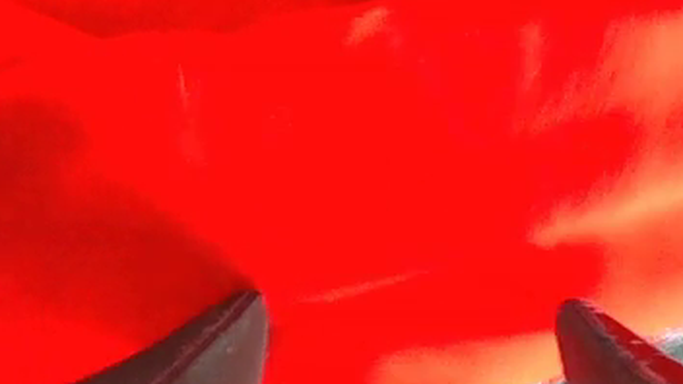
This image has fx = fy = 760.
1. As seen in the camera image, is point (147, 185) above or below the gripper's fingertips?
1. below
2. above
2. above
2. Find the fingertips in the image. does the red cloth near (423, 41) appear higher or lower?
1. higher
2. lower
1. higher
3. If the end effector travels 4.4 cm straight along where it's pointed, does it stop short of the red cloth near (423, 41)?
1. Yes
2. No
2. No
